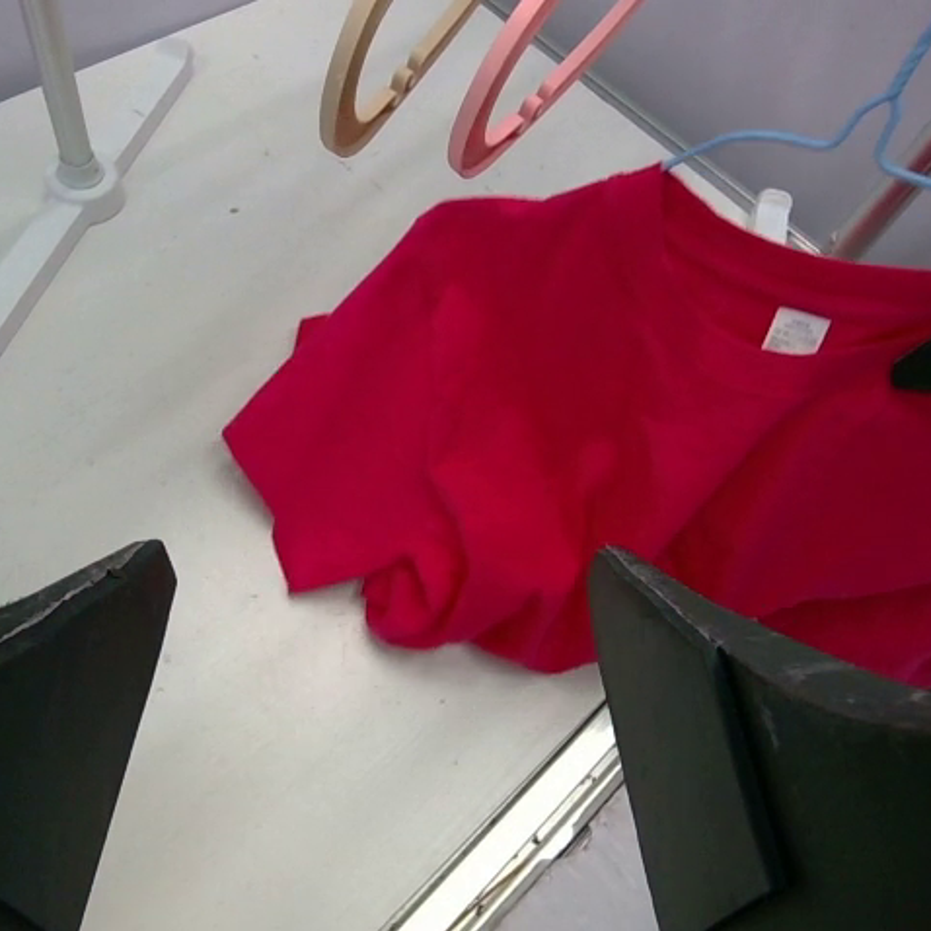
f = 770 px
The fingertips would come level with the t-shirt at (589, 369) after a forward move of 241 millimetres.
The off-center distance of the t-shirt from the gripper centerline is 109 millimetres to the right.
